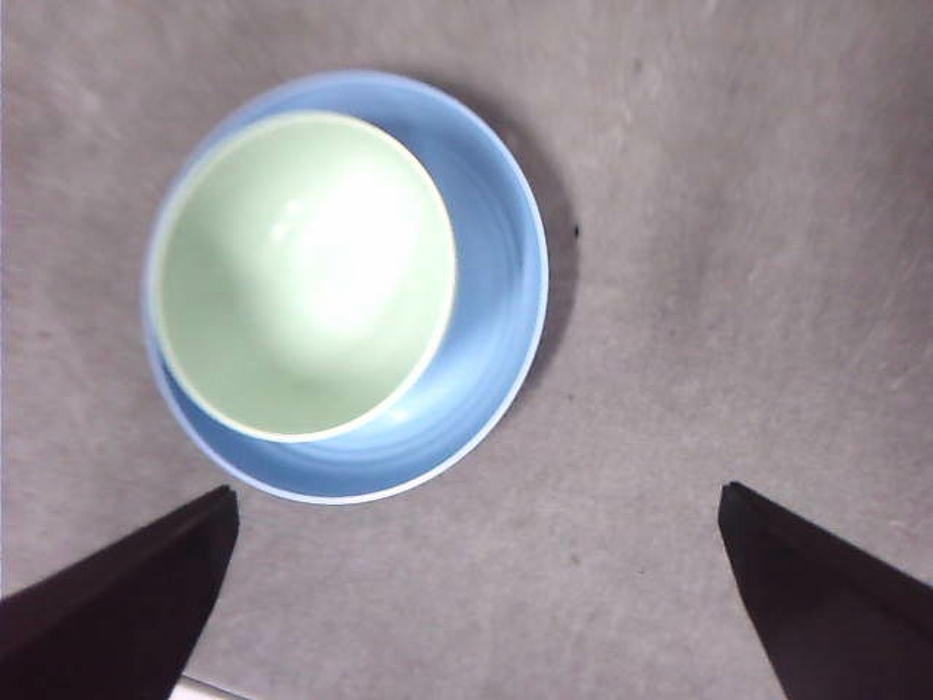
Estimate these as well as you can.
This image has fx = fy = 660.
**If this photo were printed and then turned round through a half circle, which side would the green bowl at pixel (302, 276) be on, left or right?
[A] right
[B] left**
A

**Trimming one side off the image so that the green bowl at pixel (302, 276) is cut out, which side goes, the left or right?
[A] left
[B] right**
A

